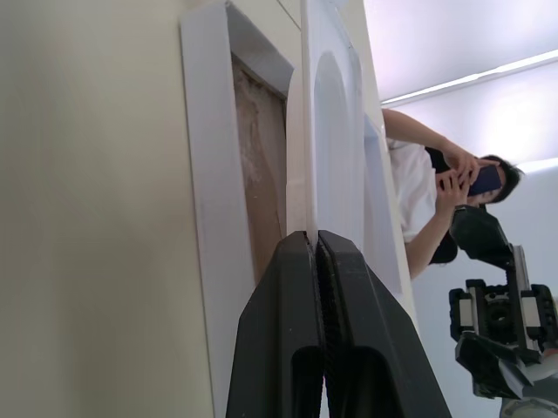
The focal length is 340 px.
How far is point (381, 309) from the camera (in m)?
0.065
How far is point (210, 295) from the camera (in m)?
0.146
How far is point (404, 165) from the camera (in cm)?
101.2
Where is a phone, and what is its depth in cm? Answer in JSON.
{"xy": [489, 182], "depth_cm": 92.6}
